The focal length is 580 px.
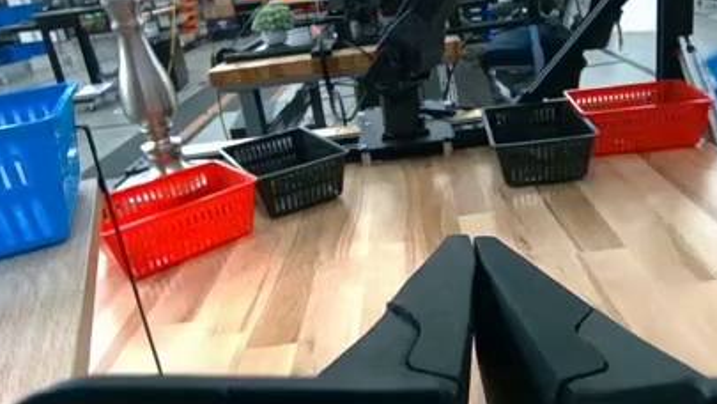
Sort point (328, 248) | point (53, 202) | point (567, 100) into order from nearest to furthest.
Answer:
point (53, 202)
point (328, 248)
point (567, 100)

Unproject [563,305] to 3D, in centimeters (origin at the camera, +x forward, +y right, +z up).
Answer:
(7.2, 2.7, -1.3)

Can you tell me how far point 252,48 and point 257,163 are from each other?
1.512 metres

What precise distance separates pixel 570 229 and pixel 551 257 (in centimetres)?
5.5

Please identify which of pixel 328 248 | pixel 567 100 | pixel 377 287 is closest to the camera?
pixel 377 287

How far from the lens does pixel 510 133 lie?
724mm

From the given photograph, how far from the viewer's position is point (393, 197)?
0.655 metres

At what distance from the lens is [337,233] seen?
59.7cm

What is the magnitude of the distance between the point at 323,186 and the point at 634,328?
1.246 ft

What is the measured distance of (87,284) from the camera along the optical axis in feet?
0.867

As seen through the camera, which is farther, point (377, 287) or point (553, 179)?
point (553, 179)

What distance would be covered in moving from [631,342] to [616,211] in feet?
1.706

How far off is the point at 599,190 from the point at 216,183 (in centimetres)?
42.5

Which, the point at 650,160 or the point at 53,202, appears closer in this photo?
the point at 53,202

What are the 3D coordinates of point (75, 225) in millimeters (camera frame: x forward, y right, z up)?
(327, -150, -12)

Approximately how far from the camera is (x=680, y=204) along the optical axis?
0.522m

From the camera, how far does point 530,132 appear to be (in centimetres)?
71.7

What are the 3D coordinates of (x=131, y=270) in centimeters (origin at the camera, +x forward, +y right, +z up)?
(55.5, -20.4, -6.1)

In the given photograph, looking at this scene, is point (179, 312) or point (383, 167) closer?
point (179, 312)

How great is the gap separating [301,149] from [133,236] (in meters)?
0.272

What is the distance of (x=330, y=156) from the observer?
2.154 ft

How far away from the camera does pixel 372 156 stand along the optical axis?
775 millimetres

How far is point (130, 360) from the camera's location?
456mm
